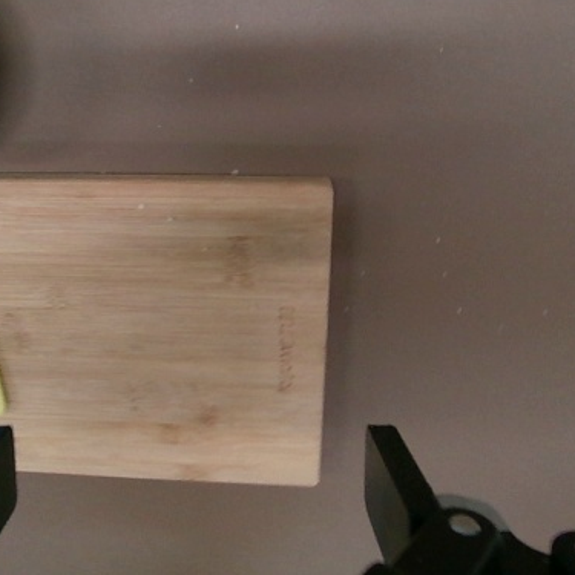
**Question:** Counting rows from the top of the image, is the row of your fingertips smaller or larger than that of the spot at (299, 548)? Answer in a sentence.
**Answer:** The row number is smaller for the fingertips.

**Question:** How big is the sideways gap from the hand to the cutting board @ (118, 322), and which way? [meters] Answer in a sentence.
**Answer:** Measured left/right from the fingertips, the cutting board @ (118, 322) sits 0.064 m left.

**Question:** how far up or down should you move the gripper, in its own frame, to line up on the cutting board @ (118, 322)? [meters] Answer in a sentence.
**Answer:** The up/down offset of the cutting board @ (118, 322) from the tool axis, in the gripper's own frame, is 0.032 m down.

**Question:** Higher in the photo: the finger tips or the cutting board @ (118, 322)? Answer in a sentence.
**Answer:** The cutting board @ (118, 322) is higher in the photo.

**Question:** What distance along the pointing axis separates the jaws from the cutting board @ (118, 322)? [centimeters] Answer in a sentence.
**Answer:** Moving straight along its axis, the tool tip reaches the level of the cutting board @ (118, 322) after 23.4 cm.

